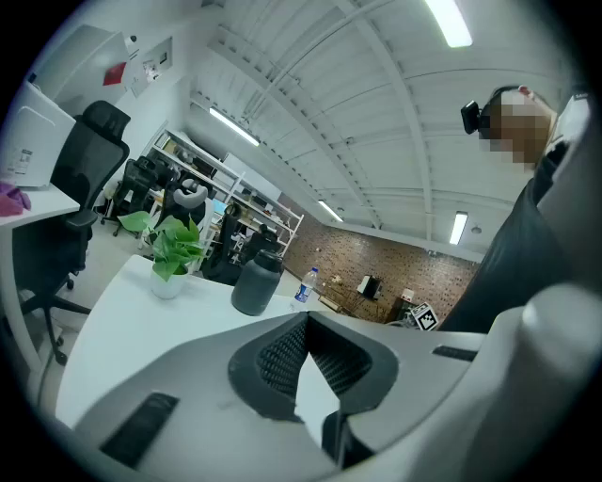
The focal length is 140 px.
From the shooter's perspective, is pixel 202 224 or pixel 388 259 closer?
pixel 202 224

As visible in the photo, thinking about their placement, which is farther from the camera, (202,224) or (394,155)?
(394,155)

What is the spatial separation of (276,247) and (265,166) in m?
2.559

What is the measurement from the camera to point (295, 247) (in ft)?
18.447

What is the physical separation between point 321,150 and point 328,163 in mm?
585

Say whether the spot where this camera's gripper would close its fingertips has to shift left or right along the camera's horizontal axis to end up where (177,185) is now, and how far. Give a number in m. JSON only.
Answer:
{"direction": "left", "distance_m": 1.149}

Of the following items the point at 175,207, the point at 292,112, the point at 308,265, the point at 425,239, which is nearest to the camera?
the point at 175,207

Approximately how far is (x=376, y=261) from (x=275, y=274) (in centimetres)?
400.3

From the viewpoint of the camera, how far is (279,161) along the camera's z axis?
11.022 feet

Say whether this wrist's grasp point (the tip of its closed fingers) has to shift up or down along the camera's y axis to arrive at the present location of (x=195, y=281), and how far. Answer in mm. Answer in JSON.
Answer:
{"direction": "down", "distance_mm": 94}

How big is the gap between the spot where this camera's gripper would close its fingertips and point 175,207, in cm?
154.5

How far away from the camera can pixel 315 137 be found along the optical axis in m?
2.077

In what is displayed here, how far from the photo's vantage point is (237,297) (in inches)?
17.32

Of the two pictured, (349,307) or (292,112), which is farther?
(349,307)

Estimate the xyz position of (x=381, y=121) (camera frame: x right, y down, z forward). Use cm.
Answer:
(105.0, -158.8, 143.0)

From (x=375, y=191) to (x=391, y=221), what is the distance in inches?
51.54

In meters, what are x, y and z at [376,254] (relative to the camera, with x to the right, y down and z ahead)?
(2.152, 0.424, 3.865)

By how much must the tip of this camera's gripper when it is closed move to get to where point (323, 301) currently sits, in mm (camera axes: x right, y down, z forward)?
(554, 1675, 3661)

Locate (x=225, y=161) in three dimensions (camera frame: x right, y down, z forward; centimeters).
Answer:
(-226.5, -229.8, 352.7)

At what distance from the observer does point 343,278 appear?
4120 millimetres

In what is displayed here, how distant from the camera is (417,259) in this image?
10.275ft

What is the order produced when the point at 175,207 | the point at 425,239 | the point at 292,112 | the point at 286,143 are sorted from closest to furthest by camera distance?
1. the point at 175,207
2. the point at 292,112
3. the point at 286,143
4. the point at 425,239

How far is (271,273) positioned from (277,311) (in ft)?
0.709

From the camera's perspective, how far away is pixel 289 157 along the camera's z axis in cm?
319.7

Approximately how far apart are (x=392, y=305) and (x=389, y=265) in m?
1.062

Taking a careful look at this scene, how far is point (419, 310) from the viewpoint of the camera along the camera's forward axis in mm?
346

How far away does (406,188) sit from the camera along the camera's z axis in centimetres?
230.2
